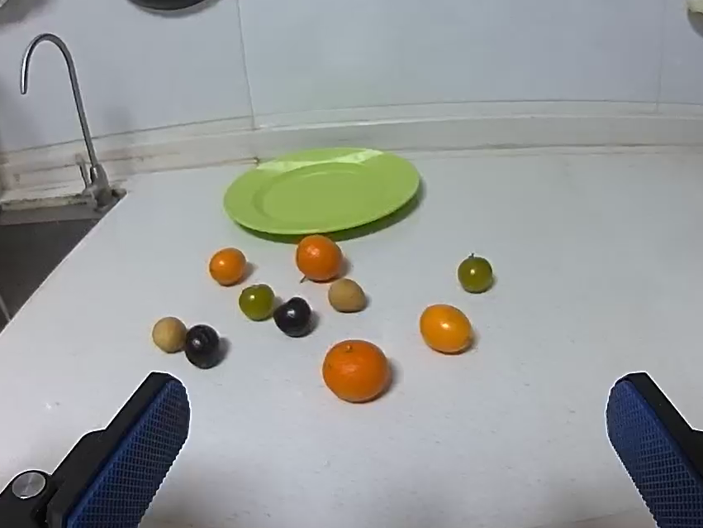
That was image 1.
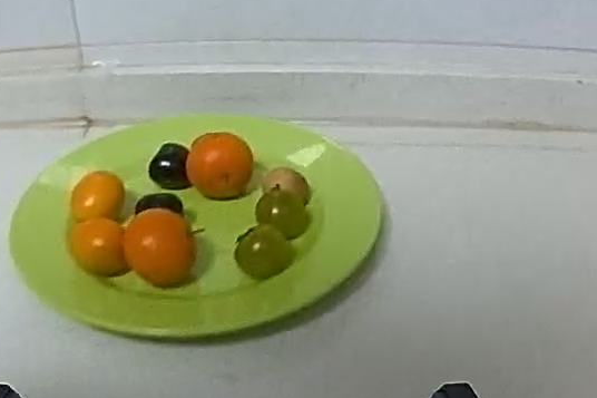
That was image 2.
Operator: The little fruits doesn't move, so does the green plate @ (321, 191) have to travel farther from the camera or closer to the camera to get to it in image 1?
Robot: closer
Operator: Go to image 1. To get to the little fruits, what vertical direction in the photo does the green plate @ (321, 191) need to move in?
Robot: down
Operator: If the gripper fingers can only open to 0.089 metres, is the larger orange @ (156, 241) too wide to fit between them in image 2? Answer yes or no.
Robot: no
